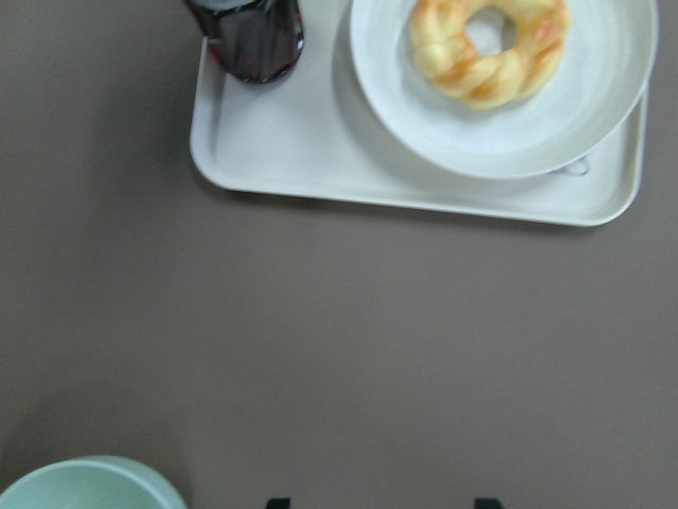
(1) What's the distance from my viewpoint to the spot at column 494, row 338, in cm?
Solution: 32.8
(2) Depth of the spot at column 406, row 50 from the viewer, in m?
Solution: 0.332
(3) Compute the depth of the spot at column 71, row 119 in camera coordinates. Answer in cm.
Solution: 34.8
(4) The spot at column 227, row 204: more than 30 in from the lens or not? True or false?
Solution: False.
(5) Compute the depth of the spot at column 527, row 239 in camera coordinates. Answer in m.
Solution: 0.331
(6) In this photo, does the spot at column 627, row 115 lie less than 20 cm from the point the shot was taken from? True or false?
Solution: False.
